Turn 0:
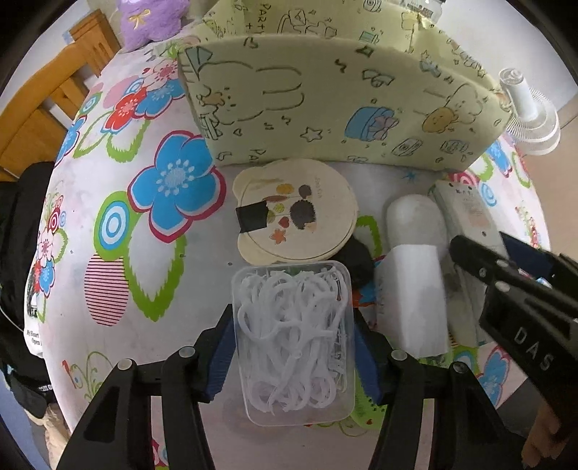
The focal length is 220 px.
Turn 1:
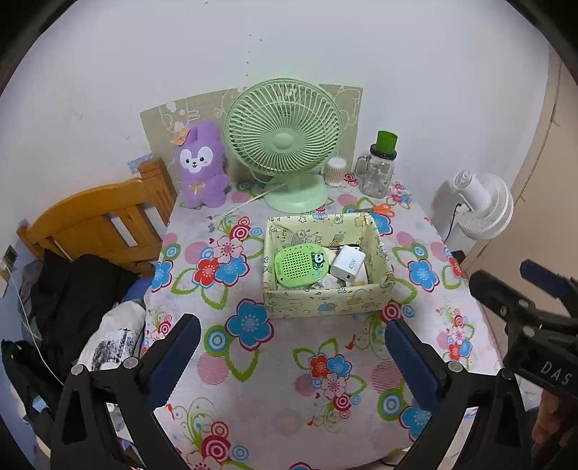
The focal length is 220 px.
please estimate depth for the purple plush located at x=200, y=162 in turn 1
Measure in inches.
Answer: Approx. 19.2 inches
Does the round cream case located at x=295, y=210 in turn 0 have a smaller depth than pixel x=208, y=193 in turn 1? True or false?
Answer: True
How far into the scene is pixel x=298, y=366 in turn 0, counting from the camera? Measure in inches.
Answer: Approx. 4.0 inches
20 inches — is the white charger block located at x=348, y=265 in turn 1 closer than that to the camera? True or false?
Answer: True
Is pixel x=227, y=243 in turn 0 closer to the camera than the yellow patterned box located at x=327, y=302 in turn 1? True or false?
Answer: True
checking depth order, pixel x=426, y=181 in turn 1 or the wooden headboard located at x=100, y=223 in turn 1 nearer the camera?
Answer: The wooden headboard located at x=100, y=223 in turn 1
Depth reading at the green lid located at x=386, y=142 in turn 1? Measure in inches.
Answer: Approx. 18.4 inches
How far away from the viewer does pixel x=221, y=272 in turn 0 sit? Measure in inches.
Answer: Approx. 5.4 inches
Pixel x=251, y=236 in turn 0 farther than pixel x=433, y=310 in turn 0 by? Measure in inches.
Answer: Approx. 1.6 inches
